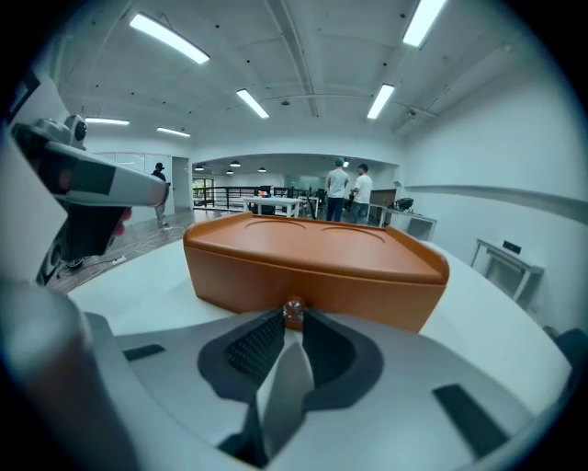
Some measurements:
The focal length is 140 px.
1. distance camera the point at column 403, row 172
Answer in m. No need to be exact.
3.3 meters
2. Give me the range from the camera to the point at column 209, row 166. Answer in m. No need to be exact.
4.8 meters
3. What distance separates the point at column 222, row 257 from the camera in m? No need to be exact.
0.1 meters
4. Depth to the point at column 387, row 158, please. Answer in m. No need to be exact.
3.3 meters
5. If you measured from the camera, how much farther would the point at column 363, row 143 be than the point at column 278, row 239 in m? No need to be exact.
3.2 meters
